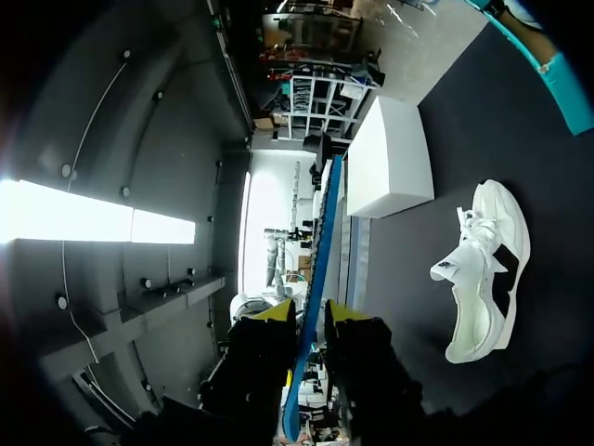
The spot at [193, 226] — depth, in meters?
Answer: 2.205
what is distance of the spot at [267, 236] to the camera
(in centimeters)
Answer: 167.4
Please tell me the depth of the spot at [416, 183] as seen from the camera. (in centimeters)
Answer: 41.9
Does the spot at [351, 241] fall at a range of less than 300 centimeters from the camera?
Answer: Yep
